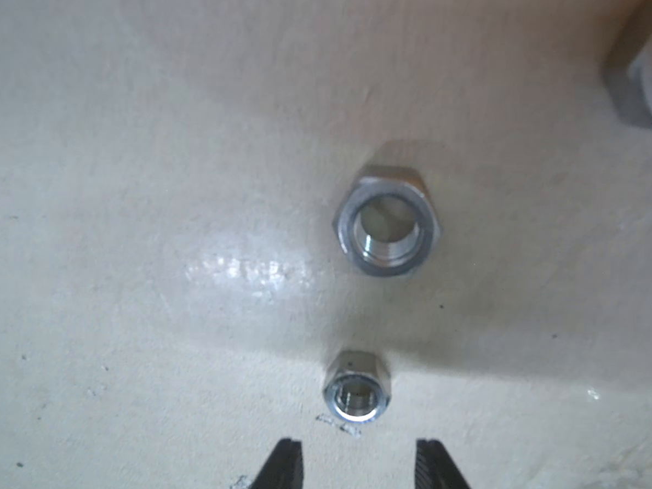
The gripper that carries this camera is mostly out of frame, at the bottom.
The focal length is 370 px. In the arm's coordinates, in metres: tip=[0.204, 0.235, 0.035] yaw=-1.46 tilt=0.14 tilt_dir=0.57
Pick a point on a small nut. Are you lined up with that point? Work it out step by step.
Small nut: pixel (356, 393)
Where the gripper would land: (364, 410)
Gap right in the picture ~ -0.003 m
Gap up in the picture ~ 0.003 m
Picture right, in the arm's axes = (cos(yaw), sin(yaw)) = (cos(-1.46), sin(-1.46)) = (0.111, -0.994)
Picture up, in the arm's axes = (-sin(yaw), cos(yaw)) = (0.994, 0.111)
Move = gap right * picture right + gap up * picture up = -0.003 * (0.111, -0.994) + 0.003 * (0.994, 0.111) = (0.003, 0.003) m
New position = tip + move = (0.204, 0.235) + (0.003, 0.003) = (0.207, 0.238) m
Length of the move = sqrt(0.003**2 + 0.003**2) = 0.004 m
Lined up (within 0.02 m)? 0.004 < 0.02, so yes
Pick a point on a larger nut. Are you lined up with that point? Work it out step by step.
Larger nut: pixel (387, 226)
Where the gripper would land: (364, 410)
Gap right in the picture ~ 0.005 m
Gap up in the picture ~ 0.052 m
Picture right, in the arm's axes = (cos(yaw), sin(yaw)) = (cos(-1.46), sin(-1.46)) = (0.111, -0.994)
Picture up, in the arm's axes = (-sin(yaw), cos(yaw)) = (0.994, 0.111)
Move = gap right * picture right + gap up * picture up = 0.005 * (0.111, -0.994) + 0.052 * (0.994, 0.111) = (0.052, 0.001) m
New position = tip + move = (0.204, 0.235) + (0.052, 0.001) = (0.256, 0.236) m
Length of the move = sqrt(0.052**2 + 0.001**2) = 0.052 m
Lined up (within 0.02 m)? 0.052 >= 0.02, so no
